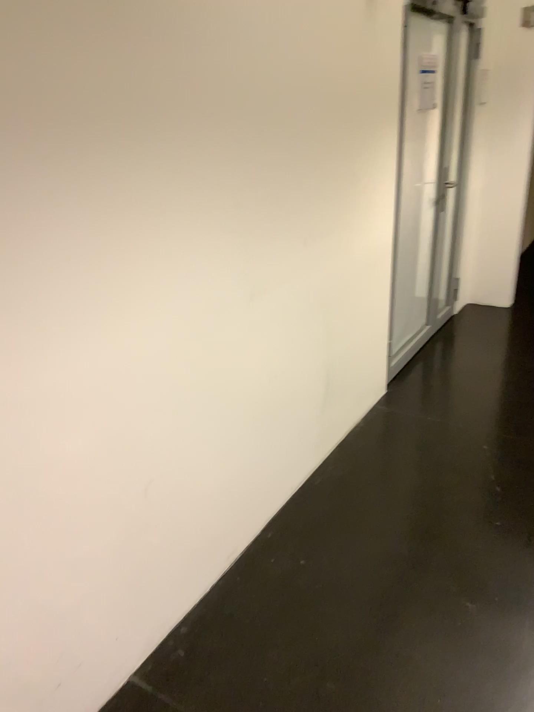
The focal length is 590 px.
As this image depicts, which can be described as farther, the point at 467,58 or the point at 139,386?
the point at 467,58

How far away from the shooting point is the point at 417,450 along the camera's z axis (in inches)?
112

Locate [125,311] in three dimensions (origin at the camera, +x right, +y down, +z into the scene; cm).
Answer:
(-36, -9, 151)

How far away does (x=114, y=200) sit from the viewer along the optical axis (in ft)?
4.62

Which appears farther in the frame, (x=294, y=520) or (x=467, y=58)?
(x=467, y=58)

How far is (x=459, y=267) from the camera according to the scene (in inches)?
184

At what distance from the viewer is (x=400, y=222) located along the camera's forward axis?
3.45 meters

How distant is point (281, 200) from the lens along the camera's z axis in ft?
6.90

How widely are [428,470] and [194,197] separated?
1.70 meters

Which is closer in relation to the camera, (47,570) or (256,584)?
(47,570)

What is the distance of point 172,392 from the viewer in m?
1.74

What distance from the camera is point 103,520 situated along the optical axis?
1.55m

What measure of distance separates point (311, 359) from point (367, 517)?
27.3 inches

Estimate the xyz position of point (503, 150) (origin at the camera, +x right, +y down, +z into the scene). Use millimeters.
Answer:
(1725, -1437, 4301)

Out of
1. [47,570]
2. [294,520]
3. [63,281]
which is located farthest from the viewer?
[294,520]

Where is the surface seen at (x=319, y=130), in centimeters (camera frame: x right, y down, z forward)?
(21, -83, 227)

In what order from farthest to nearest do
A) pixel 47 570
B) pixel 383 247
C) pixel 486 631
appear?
pixel 383 247, pixel 486 631, pixel 47 570

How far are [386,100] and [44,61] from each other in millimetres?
2036

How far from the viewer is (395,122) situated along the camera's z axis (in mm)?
3016

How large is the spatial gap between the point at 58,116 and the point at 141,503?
1031 mm

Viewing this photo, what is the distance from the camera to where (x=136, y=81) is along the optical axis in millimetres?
1400

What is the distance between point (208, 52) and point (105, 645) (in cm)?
166

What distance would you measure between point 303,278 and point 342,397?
82 cm
